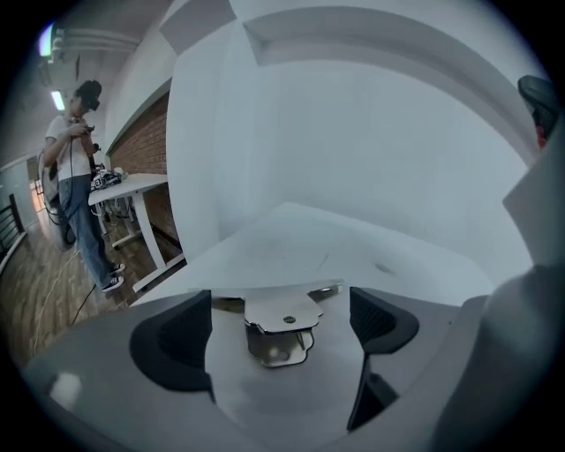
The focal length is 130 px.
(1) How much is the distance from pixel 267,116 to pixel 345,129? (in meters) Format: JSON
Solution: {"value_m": 0.30}
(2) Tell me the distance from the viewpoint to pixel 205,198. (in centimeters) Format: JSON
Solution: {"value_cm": 51}
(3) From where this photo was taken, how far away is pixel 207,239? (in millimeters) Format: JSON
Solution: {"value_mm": 625}
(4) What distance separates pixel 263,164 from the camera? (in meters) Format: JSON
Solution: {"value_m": 0.52}
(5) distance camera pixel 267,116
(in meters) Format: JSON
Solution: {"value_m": 0.44}
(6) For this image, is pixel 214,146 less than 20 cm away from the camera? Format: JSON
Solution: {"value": false}
